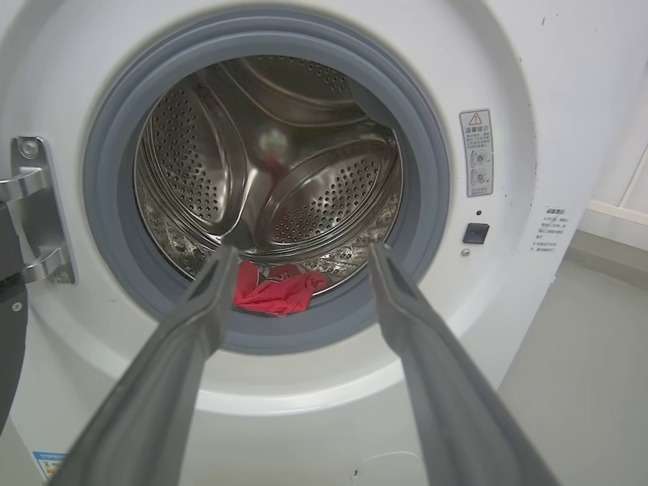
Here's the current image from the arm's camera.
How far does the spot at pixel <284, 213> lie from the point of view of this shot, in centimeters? about 73.1 centimeters
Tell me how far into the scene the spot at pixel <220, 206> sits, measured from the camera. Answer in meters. about 0.700 meters
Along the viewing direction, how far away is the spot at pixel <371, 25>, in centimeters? about 24.7 centimeters
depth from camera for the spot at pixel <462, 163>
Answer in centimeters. about 30.9 centimeters
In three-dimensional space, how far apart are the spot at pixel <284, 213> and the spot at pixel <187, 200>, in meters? about 0.207 meters
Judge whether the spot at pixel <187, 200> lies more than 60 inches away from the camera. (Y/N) N
